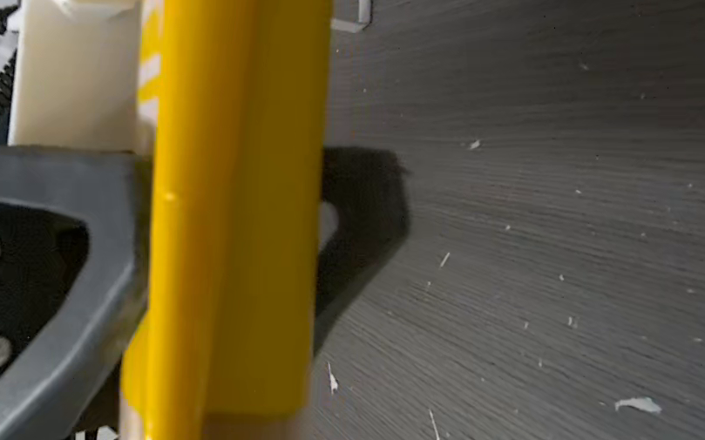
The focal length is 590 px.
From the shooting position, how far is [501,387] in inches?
11.77

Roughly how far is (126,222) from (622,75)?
238 millimetres

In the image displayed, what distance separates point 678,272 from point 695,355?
0.088ft

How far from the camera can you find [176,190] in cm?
7.2

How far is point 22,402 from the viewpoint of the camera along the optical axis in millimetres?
101

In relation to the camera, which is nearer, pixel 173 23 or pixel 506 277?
pixel 173 23

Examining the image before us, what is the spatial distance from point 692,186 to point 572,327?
0.07 meters

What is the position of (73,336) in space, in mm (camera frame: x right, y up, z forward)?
(-47, -19, 91)

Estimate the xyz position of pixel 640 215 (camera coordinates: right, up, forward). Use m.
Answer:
(0.100, 0.001, 0.259)

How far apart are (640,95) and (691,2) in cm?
3.2

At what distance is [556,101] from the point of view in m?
0.29

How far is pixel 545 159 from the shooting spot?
296 mm

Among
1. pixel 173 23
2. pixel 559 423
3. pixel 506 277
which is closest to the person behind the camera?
pixel 173 23

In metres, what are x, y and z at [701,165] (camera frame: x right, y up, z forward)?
(0.111, 0.017, 0.244)

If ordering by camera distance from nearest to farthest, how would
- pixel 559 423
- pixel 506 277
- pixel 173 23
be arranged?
pixel 173 23 → pixel 559 423 → pixel 506 277

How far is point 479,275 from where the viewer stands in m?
0.32

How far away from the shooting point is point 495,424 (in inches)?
11.81

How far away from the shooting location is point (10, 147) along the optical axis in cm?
10.5

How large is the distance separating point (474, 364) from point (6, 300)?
24.4 centimetres

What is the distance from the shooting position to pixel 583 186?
0.913 ft
